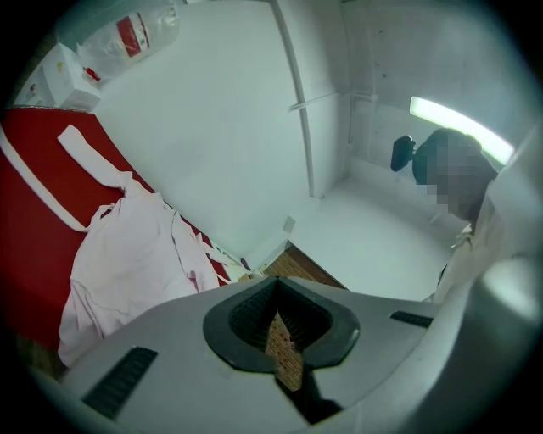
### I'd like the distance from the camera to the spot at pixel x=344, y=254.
About 146 centimetres from the camera.

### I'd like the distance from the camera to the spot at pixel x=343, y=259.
About 143 centimetres from the camera.

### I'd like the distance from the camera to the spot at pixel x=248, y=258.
About 163 centimetres from the camera.

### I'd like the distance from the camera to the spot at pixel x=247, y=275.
About 90 centimetres from the camera.

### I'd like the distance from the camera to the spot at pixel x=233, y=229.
About 124 centimetres from the camera.

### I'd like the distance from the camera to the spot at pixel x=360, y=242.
About 148 centimetres from the camera.

